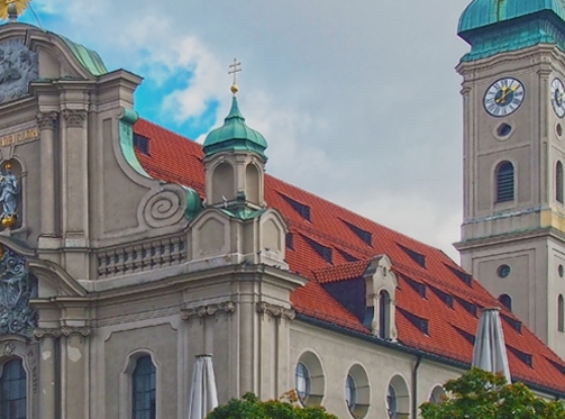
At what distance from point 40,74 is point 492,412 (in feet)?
67.7

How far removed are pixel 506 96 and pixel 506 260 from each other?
7.51 meters

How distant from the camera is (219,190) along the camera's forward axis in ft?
160

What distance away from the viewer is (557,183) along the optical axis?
7503cm

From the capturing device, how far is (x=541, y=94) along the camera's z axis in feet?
242

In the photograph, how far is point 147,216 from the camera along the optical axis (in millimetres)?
50117

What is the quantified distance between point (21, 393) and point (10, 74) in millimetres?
10523

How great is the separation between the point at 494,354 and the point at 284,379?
21.1 feet

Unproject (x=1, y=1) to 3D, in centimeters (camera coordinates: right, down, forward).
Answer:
(-945, -700, 5515)

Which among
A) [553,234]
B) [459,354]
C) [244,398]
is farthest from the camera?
[553,234]

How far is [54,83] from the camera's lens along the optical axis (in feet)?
170

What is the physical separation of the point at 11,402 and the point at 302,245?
443 inches

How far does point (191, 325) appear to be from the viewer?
48148mm

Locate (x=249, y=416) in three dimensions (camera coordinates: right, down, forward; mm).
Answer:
(-706, 4489, 35552)

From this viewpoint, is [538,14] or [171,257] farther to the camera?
[538,14]

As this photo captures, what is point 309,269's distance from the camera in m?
54.3

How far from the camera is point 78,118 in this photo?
170 ft

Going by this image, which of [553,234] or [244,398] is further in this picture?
[553,234]

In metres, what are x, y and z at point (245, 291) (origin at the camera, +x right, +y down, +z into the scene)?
(-1.06, 2.35, 46.95)

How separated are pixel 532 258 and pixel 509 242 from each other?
1290mm

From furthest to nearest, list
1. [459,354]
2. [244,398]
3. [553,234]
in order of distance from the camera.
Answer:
1. [553,234]
2. [459,354]
3. [244,398]

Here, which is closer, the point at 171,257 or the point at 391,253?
the point at 171,257

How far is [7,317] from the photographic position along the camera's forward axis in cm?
5222
